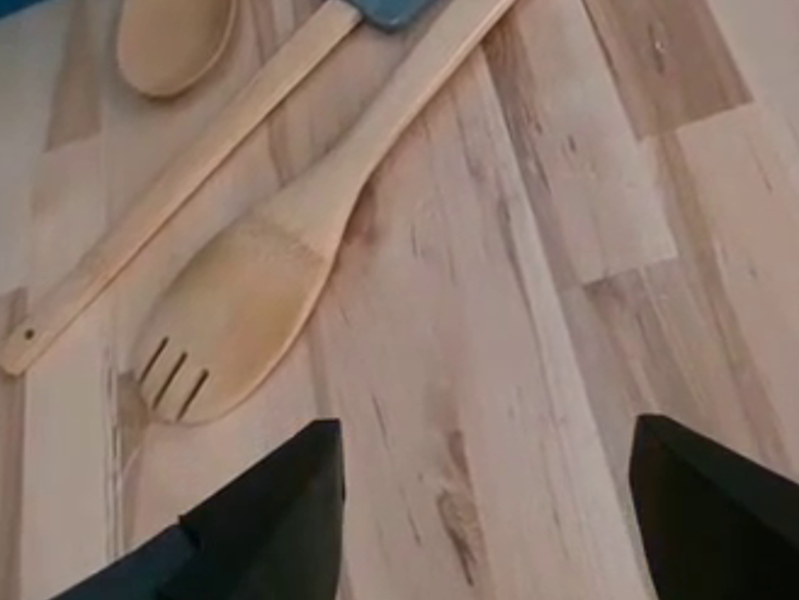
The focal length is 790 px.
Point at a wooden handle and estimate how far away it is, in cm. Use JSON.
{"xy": [309, 44], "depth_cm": 35.0}
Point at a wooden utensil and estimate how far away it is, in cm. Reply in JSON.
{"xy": [229, 314], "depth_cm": 30.2}
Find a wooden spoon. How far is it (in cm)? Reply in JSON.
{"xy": [180, 3], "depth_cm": 38.5}
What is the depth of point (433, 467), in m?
0.27
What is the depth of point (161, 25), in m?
0.38
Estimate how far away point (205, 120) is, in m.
0.36
